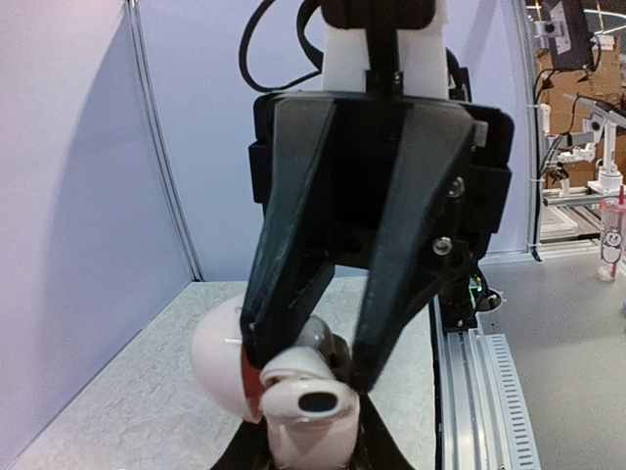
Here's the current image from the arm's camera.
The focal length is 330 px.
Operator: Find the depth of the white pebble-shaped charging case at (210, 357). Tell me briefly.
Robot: Roughly 6.6cm.
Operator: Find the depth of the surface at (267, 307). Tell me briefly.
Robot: Roughly 6.5cm.
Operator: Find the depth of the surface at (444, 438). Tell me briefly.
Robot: Roughly 36.9cm.
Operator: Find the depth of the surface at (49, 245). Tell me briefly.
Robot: Roughly 56.2cm.
